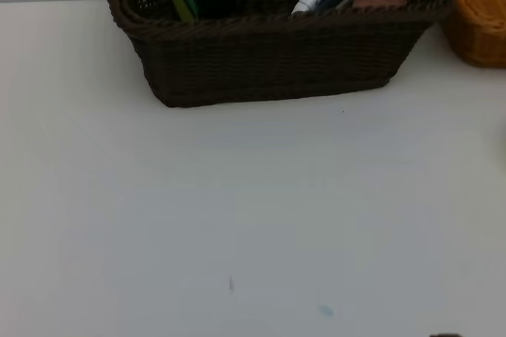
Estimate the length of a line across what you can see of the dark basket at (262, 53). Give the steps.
Physical size ≈ 25.3 cm
Edges: (134, 49), (411, 49)
Apparent size = 411 − 134 = 277 px
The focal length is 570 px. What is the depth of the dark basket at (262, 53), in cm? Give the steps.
Distance = focal length × physical size ÷ apparent size = 570 × 25.3 ÷ 277 = 52.1 cm
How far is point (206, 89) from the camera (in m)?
0.525
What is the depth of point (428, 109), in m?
0.572
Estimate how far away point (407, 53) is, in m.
0.536
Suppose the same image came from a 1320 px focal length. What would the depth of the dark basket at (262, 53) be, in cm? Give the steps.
Distance = focal length × physical size ÷ apparent size = 1320 × 25.3 ÷ 277 = 120.6 cm
